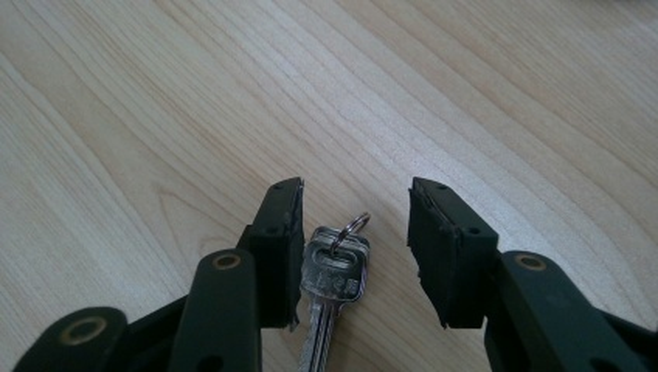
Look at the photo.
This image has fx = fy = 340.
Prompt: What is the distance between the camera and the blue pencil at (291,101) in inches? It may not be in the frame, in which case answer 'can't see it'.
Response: can't see it

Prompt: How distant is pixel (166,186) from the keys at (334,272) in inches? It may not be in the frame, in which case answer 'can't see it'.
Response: 3.1

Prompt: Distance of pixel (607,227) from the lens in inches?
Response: 4.9

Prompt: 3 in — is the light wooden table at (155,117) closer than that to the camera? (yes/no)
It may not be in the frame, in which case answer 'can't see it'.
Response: no

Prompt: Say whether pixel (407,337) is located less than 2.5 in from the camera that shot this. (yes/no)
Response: no

